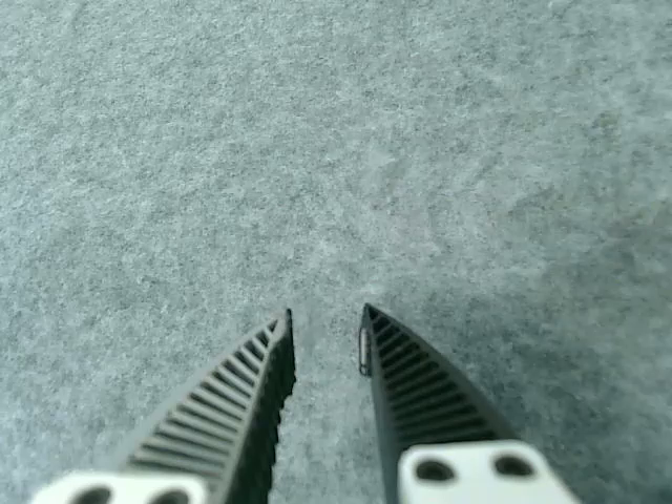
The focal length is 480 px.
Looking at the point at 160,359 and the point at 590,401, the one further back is the point at 160,359.
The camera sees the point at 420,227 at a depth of 7.1 inches.
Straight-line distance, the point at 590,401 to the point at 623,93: 4.6 inches.
